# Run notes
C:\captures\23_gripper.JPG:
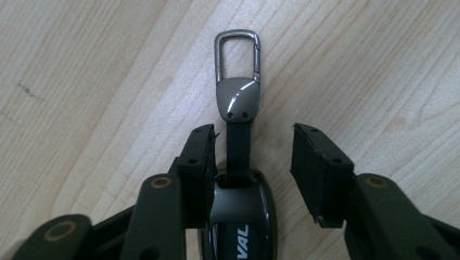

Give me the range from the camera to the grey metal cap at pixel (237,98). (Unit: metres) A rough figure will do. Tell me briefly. It's 0.11 metres away.
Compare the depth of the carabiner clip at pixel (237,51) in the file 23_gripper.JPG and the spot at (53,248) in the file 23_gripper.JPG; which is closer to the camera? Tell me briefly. It's the spot at (53,248) in the file 23_gripper.JPG.
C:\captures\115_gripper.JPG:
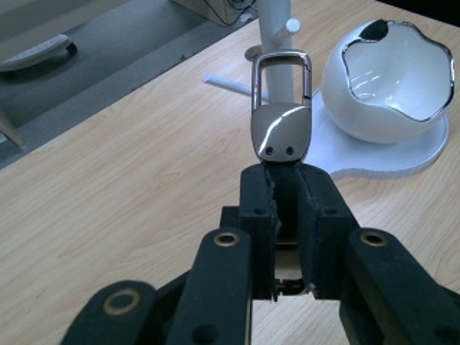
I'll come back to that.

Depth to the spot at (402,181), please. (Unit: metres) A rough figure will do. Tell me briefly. 0.33 metres, roughly.
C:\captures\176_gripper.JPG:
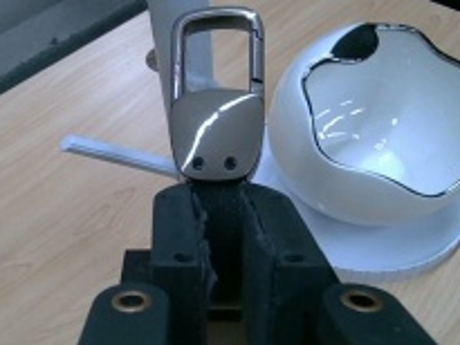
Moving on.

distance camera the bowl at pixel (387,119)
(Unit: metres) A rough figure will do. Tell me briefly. Somewhere near 0.38 metres.
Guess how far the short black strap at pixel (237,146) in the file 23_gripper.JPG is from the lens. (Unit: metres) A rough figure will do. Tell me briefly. Roughly 0.11 metres.
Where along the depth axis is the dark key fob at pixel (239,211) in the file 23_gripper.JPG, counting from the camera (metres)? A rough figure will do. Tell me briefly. The camera is 0.10 metres from the dark key fob at pixel (239,211) in the file 23_gripper.JPG.
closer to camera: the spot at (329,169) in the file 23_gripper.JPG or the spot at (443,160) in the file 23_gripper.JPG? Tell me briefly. Pretty sure it's the spot at (329,169) in the file 23_gripper.JPG.
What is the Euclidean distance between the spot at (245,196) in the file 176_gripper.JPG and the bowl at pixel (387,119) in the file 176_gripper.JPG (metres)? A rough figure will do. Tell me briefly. approx 0.30 metres
